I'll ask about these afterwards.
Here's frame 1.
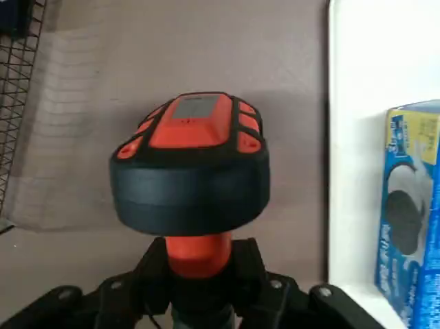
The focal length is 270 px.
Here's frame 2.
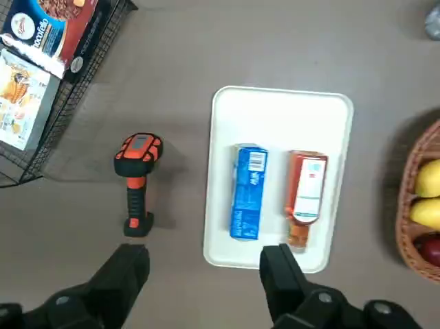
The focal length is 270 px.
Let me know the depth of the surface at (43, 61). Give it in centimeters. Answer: That's 44 centimeters.
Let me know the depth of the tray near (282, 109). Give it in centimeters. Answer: About 51 centimeters.
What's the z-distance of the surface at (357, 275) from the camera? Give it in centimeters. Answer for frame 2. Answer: 58 centimeters or so.
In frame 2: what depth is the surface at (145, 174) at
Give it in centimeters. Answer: Estimated at 45 centimeters.
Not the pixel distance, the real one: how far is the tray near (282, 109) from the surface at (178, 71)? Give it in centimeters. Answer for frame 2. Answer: Close to 21 centimeters.
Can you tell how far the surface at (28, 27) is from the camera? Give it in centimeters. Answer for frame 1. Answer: Maybe 24 centimeters.
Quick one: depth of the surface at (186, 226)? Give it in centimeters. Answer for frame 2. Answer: About 57 centimeters from the camera.
